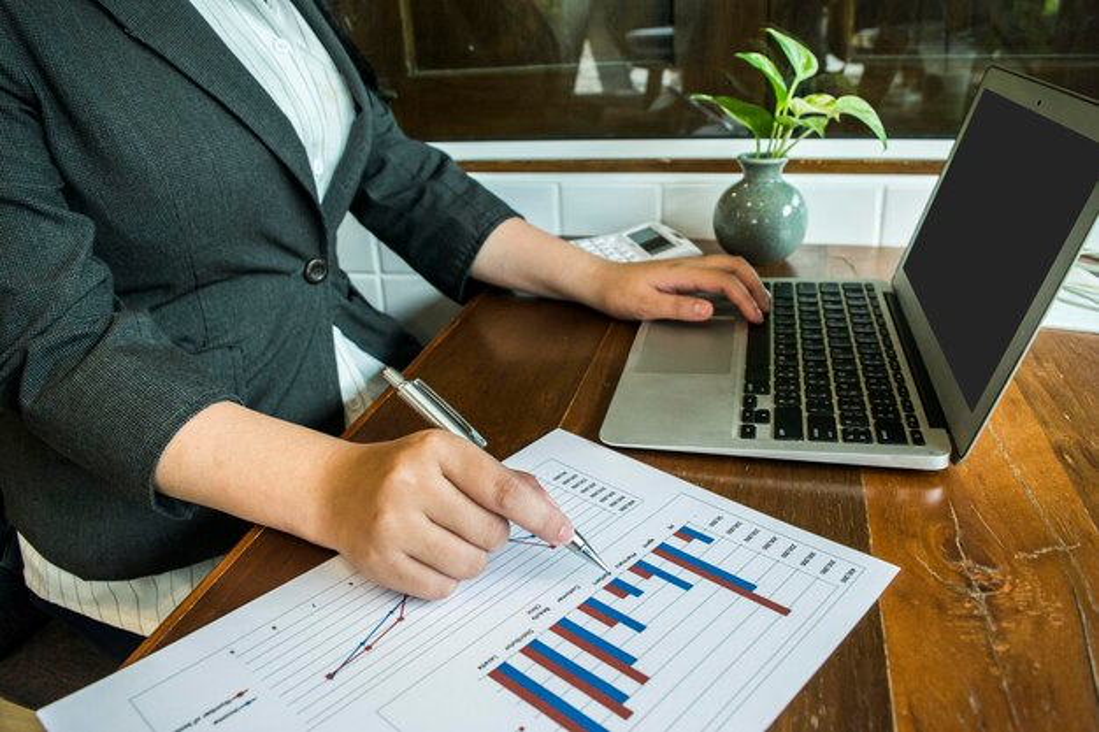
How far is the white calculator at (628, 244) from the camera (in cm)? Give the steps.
Edges: (570, 241), (702, 252)
Actual size ~ 16.2 cm
Apparent size = sqrt((702 - 570)**2 + (252 - 241)**2) = 132 px
Focal length ~ 860 px
Distance from the camera = focal length * actual size / apparent size = 860 * 16.2 / 132 = 105.5 cm
